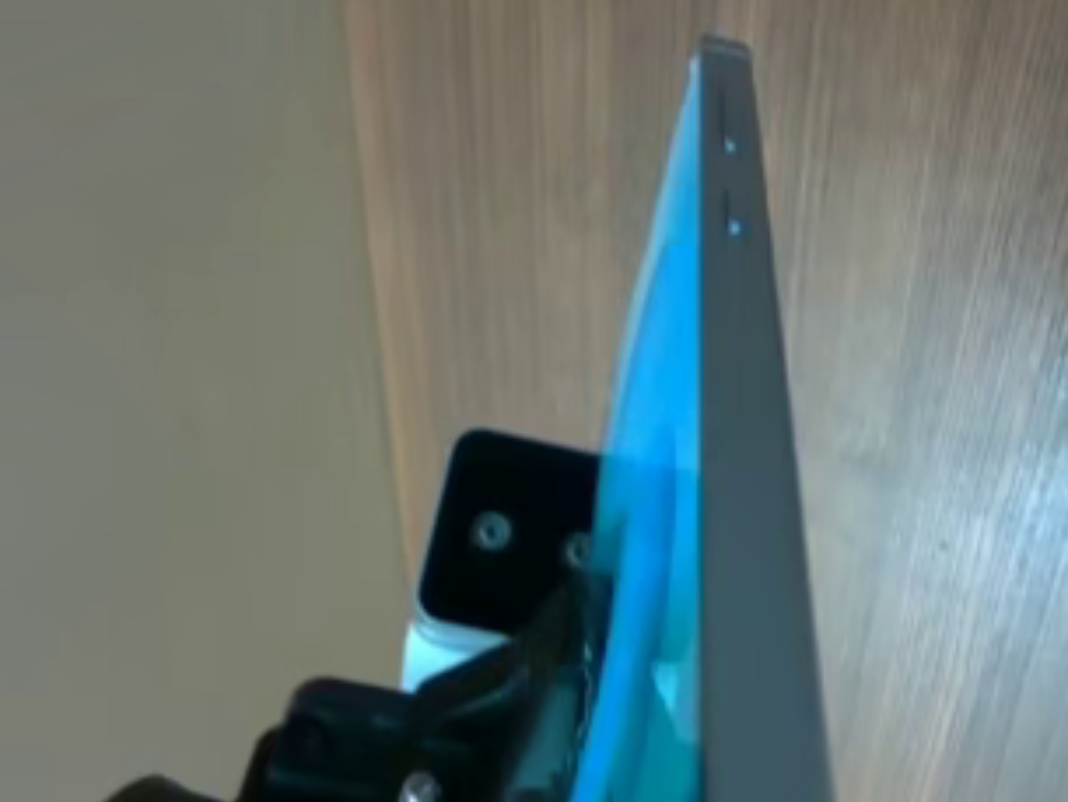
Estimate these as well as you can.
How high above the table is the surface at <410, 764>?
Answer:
26.0 centimeters.
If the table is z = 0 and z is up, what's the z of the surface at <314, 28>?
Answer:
1.8 centimeters.
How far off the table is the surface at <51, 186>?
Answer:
15.7 centimeters.
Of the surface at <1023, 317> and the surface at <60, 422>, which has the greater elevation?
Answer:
The surface at <60, 422>.
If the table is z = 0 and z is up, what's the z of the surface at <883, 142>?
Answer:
0.0 centimeters.
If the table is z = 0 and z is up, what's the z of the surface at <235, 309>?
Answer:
8.5 centimeters.
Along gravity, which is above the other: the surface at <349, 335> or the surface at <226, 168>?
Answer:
The surface at <226, 168>.
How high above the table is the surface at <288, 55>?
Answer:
3.5 centimeters.
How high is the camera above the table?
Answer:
32.8 centimeters.
